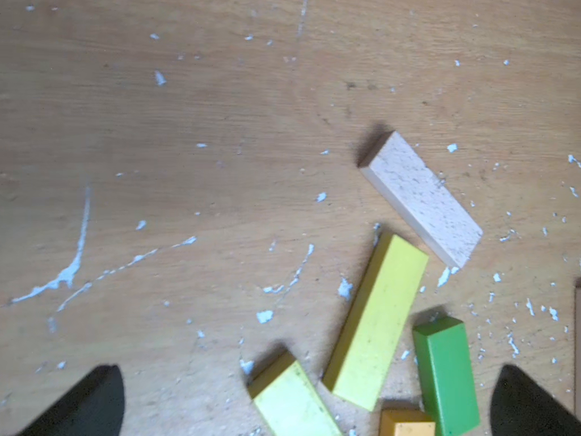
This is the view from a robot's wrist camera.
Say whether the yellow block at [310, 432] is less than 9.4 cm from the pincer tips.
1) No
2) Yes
1
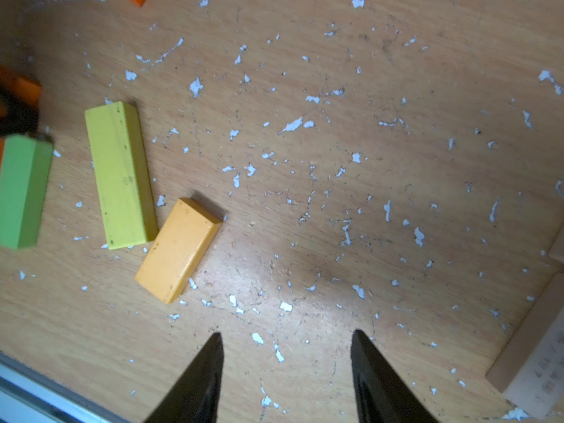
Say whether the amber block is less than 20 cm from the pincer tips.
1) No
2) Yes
2
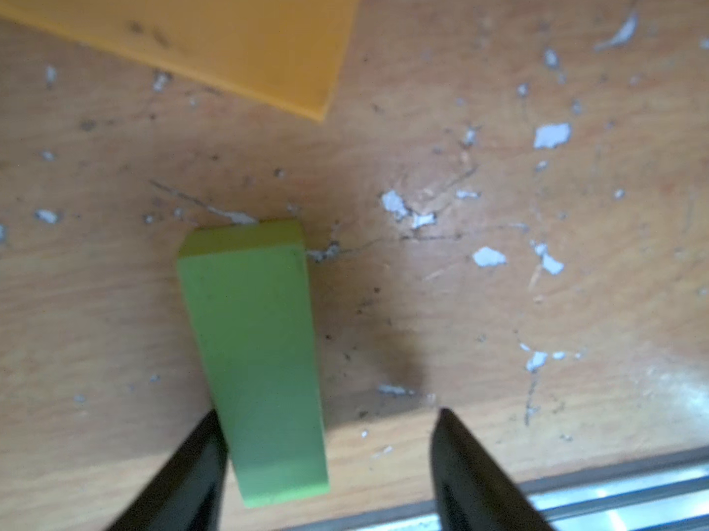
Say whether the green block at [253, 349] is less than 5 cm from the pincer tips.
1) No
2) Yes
2
